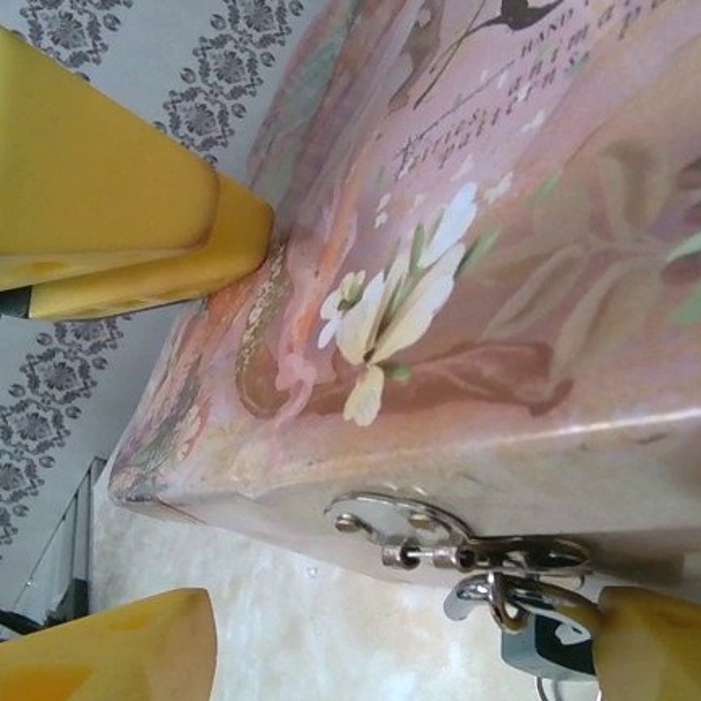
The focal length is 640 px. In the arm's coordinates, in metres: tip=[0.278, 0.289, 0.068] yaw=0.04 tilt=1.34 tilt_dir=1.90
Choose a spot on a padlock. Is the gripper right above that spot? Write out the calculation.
Padlock: at (535, 645)
Where the gripper would land: (548, 666)
Gap right in the picture ≈ -0.001 m
Gap up in the picture ≈ 0.004 m
Picture right, in the arm's axes = (cos(yaw), sin(yaw)) = (cos(0.04), sin(0.04)) = (0.999, 0.040)
Picture up, in the arm's axes = (-sin(yaw), cos(yaw)) = (-0.040, 0.999)
Move = gap right · picture right + gap up · picture up = -0.001 · (0.999, 0.040) + 0.004 · (-0.040, 0.999) = (-0.001, 0.004) m
Target = tip + move = (0.278, 0.289) + (-0.001, 0.004) = (0.277, 0.293) m
Distance to move = √((-0.001)² + 0.004²) = 0.004 m
Lined up (within 0.02 m)? 0.004 < 0.02, so yes
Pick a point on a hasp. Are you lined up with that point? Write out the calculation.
Hasp: at (426, 543)
Where the gripper would land: (548, 666)
Gap right in the picture ≈ 0.018 m (measured in the arm's xy plane; from this camera angle, the point appears left of the landing spot)
Gap up in the picture ≈ 0.000 m
Picture right, in the arm's axes = (cos(yaw), sin(yaw)) = (cos(0.04), sin(0.04)) = (0.999, 0.040)
Picture up, in the arm's axes = (-sin(yaw), cos(yaw)) = (-0.040, 0.999)
Move = gap right · picture right + gap up · picture up = 0.018 · (0.999, 0.040) + 0.000 · (-0.040, 0.999) = (0.018, 0.001) m
Target = tip + move = (0.278, 0.289) + (0.018, 0.001) = (0.296, 0.290) m
Distance to move = √(0.018² + 0.001²) = 0.018 m
Lined up (within 0.02 m)? 0.018 < 0.02, so yes
